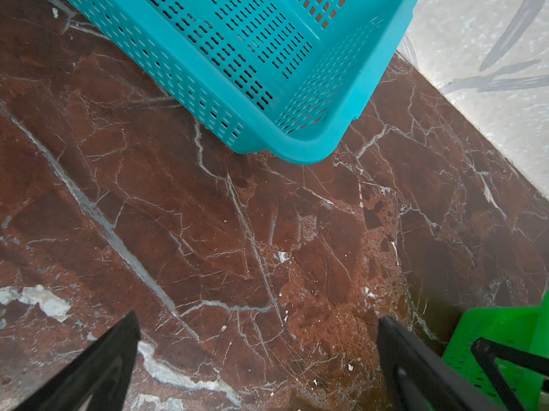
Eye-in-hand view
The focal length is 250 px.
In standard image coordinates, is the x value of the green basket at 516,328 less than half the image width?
no
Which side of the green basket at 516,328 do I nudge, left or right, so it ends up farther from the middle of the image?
left
